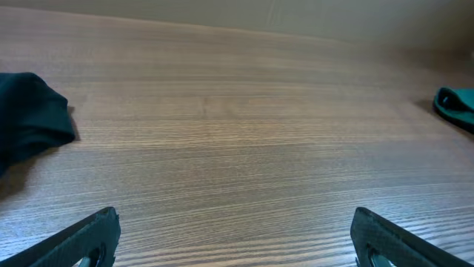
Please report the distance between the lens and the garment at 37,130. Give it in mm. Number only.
245
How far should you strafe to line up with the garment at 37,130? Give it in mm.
left: 206
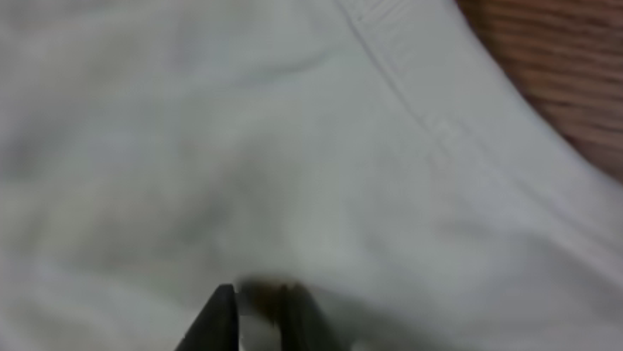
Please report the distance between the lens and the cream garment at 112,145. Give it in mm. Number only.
98
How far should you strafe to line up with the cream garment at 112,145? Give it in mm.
left: 34
